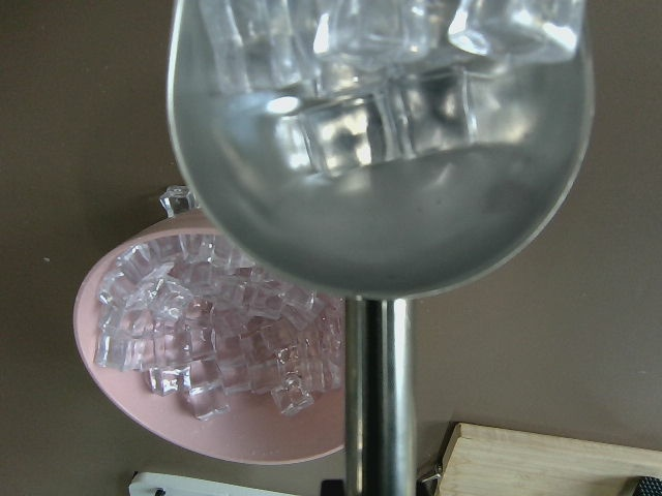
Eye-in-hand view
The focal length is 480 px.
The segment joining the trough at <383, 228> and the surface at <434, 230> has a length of 0.012 meters.
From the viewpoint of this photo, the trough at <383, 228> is 0.111 meters away.
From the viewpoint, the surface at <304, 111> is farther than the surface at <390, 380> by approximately 0.023 meters.
